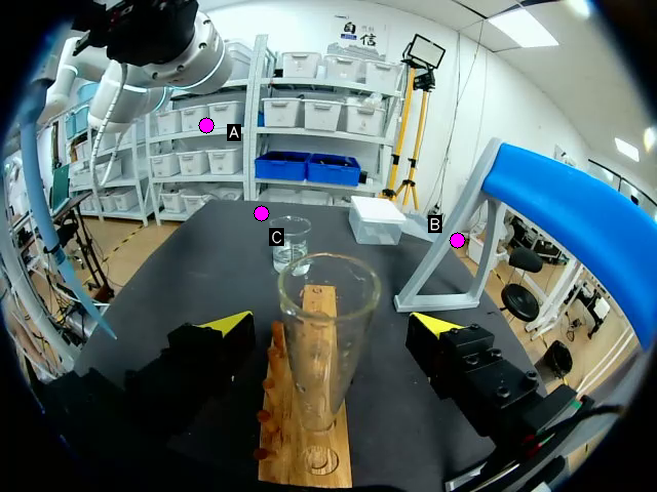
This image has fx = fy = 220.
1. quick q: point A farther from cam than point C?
yes
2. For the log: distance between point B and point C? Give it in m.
2.45m
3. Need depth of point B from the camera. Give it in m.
2.32m
